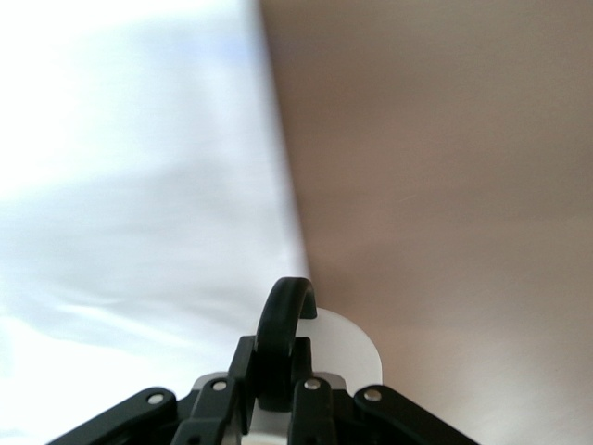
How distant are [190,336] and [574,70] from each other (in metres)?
0.344

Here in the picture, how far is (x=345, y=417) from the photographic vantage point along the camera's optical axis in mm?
108

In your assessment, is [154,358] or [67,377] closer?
[154,358]

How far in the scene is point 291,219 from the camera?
0.256 m

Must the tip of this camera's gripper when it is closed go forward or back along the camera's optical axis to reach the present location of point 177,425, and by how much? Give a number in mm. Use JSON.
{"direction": "back", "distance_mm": 59}

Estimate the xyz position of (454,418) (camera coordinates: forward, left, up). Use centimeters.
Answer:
(35.8, -15.7, -19.6)

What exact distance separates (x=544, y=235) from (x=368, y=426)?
0.669ft

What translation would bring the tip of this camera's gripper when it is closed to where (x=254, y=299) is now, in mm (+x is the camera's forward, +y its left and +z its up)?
(138, 27, -4)

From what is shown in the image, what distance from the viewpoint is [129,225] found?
276 mm

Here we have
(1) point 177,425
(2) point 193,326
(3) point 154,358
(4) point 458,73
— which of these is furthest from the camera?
(3) point 154,358

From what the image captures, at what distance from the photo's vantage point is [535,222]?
0.769 feet

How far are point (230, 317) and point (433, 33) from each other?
0.850ft

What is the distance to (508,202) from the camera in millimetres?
229

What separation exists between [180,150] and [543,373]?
34.9 cm

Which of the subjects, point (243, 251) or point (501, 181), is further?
point (243, 251)

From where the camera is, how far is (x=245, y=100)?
0.215 meters

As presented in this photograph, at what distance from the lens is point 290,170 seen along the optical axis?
9.30 inches

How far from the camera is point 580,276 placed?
0.252m

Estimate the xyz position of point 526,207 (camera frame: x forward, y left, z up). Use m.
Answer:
(0.229, -0.147, 0.011)

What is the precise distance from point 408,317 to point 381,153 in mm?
145

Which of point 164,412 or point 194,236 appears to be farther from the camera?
point 194,236

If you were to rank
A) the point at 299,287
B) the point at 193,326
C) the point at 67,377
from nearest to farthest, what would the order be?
the point at 299,287 < the point at 193,326 < the point at 67,377

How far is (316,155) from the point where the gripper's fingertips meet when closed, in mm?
124

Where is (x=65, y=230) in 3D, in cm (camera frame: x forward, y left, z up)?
(28.8, 18.9, -0.5)

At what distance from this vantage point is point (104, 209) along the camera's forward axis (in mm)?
271

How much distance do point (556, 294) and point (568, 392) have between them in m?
0.123

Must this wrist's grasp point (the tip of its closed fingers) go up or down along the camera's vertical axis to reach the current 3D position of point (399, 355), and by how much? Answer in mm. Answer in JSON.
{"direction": "down", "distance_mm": 57}
